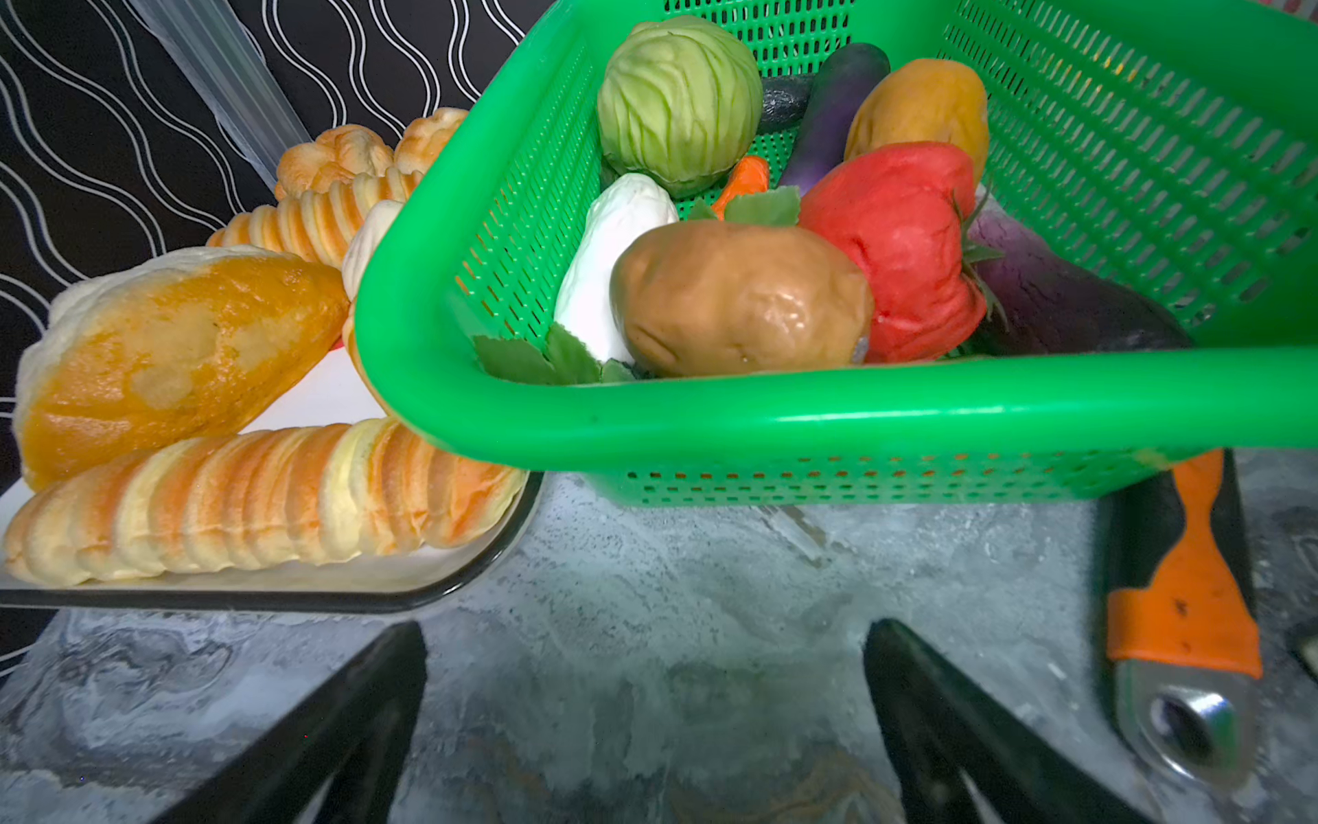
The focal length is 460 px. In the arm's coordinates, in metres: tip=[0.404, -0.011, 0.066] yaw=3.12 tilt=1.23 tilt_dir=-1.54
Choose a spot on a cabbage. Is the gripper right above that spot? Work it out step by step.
Cabbage: pixel (679, 93)
Where the gripper would land: (671, 713)
Gap right in the image ≈ 0.024 m
Gap up in the image ≈ 0.236 m
Image right, in the arm's axes = (cos(yaw), sin(yaw)) = (cos(3.12), sin(3.12)) = (-1.000, 0.022)
Image up, in the arm's axes = (-sin(yaw), cos(yaw)) = (-0.022, -1.000)
Move = gap right · image right + gap up · image up = 0.024 · (-1.000, 0.022) + 0.236 · (-0.022, -1.000) = (-0.029, -0.235) m
Target = tip + move = (0.404, -0.011) + (-0.029, -0.235) = (0.375, -0.246) m
Distance to move = √((-0.029)² + (-0.235)²) = 0.237 m
Lined up (within 0.02 m)? 0.237 ≥ 0.02, so no
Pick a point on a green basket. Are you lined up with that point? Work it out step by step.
Green basket: pixel (1155, 112)
Where the gripper would land: (671, 713)
Gap right in the image ≈ 0.185 m
Gap up in the image ≈ 0.144 m
Image right, in the arm's axes = (cos(yaw), sin(yaw)) = (cos(3.12), sin(3.12)) = (-1.000, 0.022)
Image up, in the arm's axes = (-sin(yaw), cos(yaw)) = (-0.022, -1.000)
Move = gap right · image right + gap up · image up = 0.185 · (-1.000, 0.022) + 0.144 · (-0.022, -1.000) = (-0.188, -0.140) m
Target = tip + move = (0.404, -0.011) + (-0.188, -0.140) = (0.216, -0.151) m
Distance to move = √((-0.188)² + (-0.140)²) = 0.234 m
Lined up (within 0.02 m)? 0.234 ≥ 0.02, so no
